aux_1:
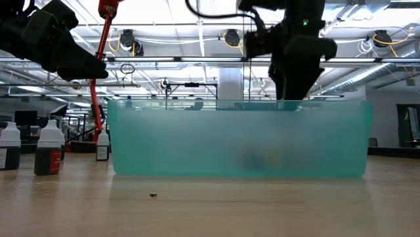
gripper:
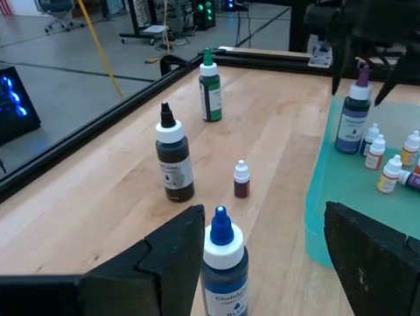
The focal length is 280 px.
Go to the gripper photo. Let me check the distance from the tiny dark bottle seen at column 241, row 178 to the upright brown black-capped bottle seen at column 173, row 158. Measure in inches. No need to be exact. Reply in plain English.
It's about 3 inches.
